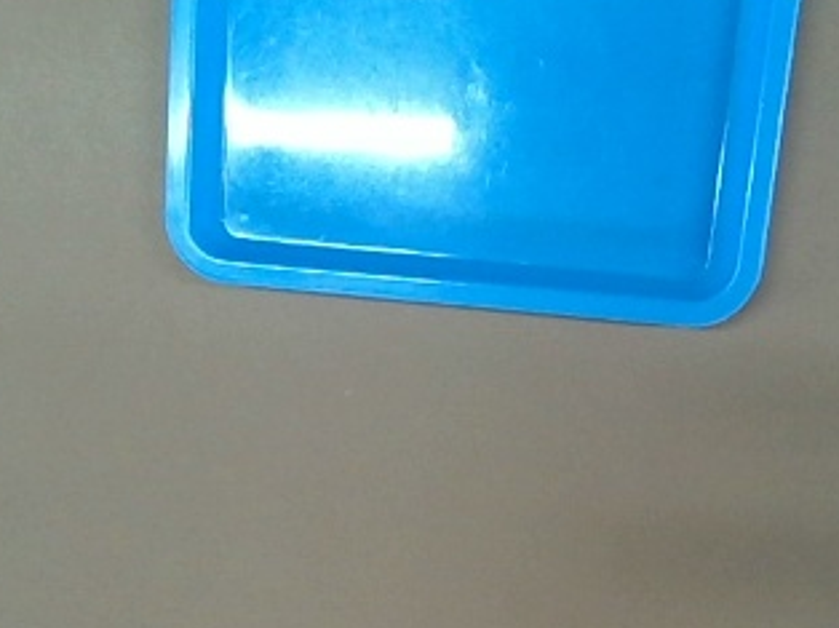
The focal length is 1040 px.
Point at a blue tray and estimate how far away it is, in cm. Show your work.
Location: (482, 28)
Endpoints: (171, 25), (789, 71)
Span in the image = sqrt((789 - 171)^2 + (71 - 25)^2) = 620 px
True span: about 33.5 cm
Distance = focal length * true span / span in the image = 1040 * 33.5 / 620 = 56.2 cm
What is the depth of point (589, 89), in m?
0.578
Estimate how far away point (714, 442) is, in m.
0.613
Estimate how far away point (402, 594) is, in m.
0.642
